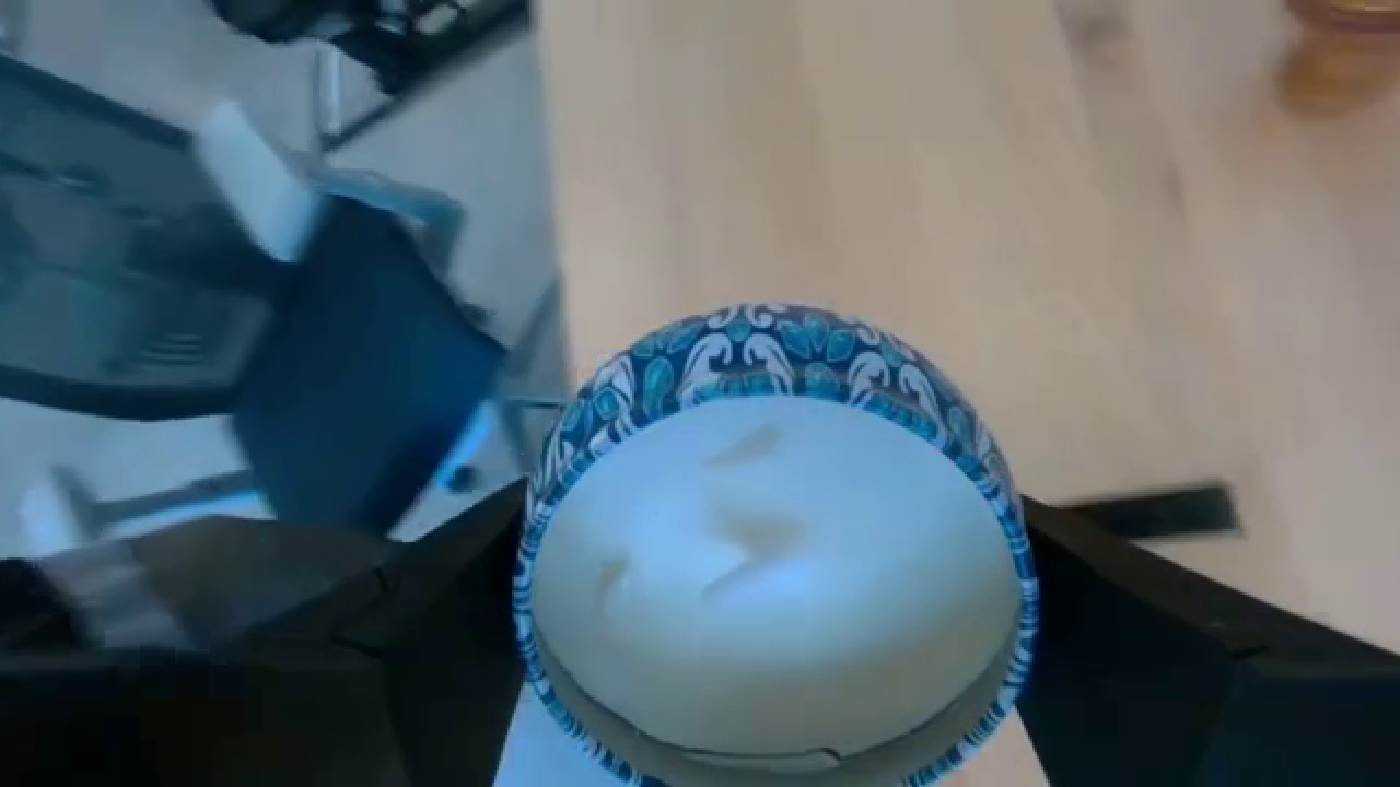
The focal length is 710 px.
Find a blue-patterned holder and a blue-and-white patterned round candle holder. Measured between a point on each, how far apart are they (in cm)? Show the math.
Blue-patterned holder: at (760, 348), depth ≈ 7.3 cm
Blue-and-white patterned round candle holder: at (779, 608), depth ≈ 8.4 cm
Offset across the image ≈ 3.0 cm
Depth offset = 8.4 − 7.3 = 1.1 cm
Distance = √(offset across the image² + depth offset²) = √(3.0² + 1.1²) = 3.2 cm
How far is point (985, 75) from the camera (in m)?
0.217
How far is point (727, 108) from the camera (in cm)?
26.5
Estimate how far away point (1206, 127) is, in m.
0.310
